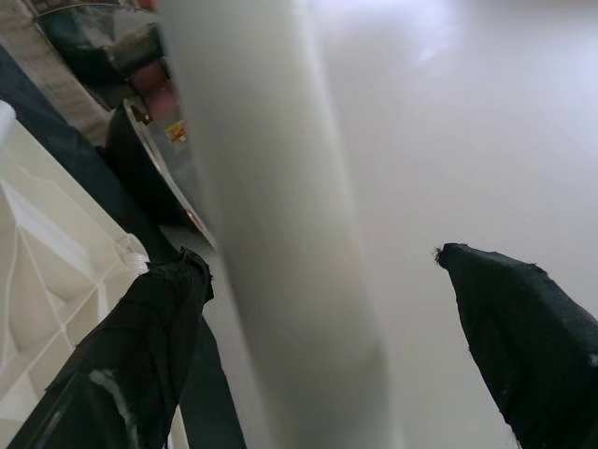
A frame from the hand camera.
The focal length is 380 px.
Between the surface at <147, 306> and the surface at <165, 191>, the nearer to the camera turns out to be the surface at <147, 306>.
The scene depth at the surface at <120, 44> is 97 cm.
Looking through the camera, the surface at <186, 282> is about 8 cm away.
Judging by eye, the surface at <119, 136> is 85 cm from the camera.
The z-distance from the camera to the surface at <582, 359> is 6 cm.
Measured point to point, the surface at <120, 44> and the surface at <119, 136> are 30 cm apart.
Along the camera's viewing axis, the surface at <519, 425> is 7 cm out.
